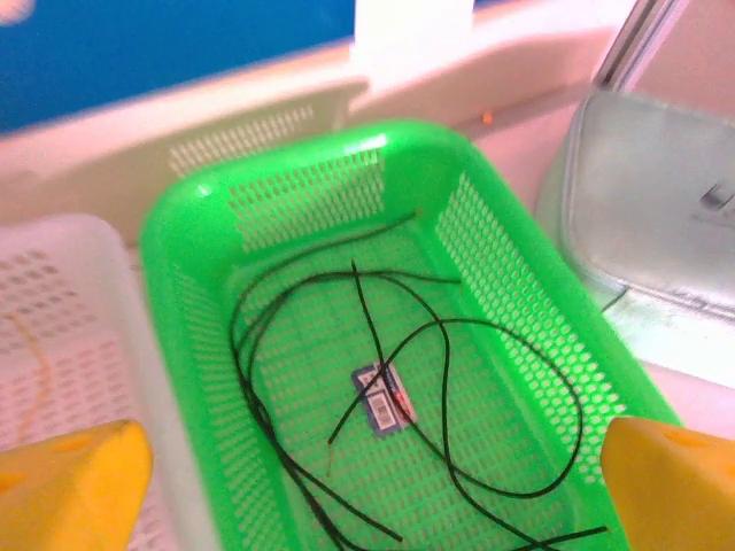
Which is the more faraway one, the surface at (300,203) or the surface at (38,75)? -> the surface at (300,203)
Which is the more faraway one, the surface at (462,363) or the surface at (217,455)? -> the surface at (462,363)
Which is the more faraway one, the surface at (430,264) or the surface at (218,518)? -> the surface at (430,264)
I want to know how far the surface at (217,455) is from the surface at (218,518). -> about 3.5 cm
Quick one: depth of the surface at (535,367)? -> about 34.2 cm
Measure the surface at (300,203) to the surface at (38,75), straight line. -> about 19.3 cm
